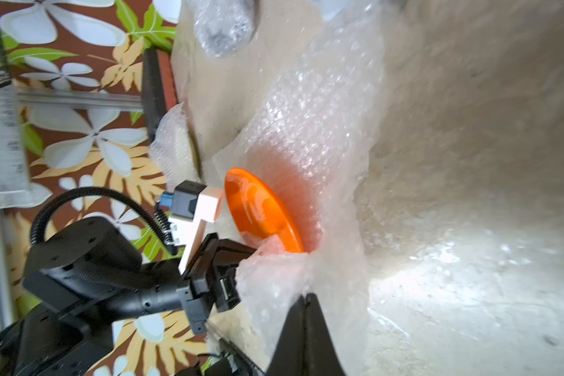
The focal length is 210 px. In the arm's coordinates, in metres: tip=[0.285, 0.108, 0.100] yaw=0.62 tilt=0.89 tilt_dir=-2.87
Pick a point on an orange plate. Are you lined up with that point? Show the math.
Orange plate: at (260, 214)
Spot straight below the gripper: (401, 243)
Error right in the image ~ -0.167 m
Error up in the image ~ -0.019 m (measured in the arm's xy plane; from this camera angle, the point appears above the landing spot)
Image right, in the arm's axes = (cos(yaw), sin(yaw)) = (cos(0.62), sin(0.62)) = (0.814, 0.581)
Image up, in the arm's axes = (-sin(yaw), cos(yaw)) = (-0.581, 0.814)
Move = error right * image right + error up * image up = -0.167 * (0.814, 0.581) + (-0.019) * (-0.581, 0.814) = (-0.125, -0.112) m
Target = tip + move = (0.285, 0.108) + (-0.125, -0.112) = (0.160, -0.004) m
Length of the move = sqrt((-0.125)**2 + (-0.112)**2) = 0.168 m
Lined up (within 0.02 m)? 0.168 >= 0.02, so no
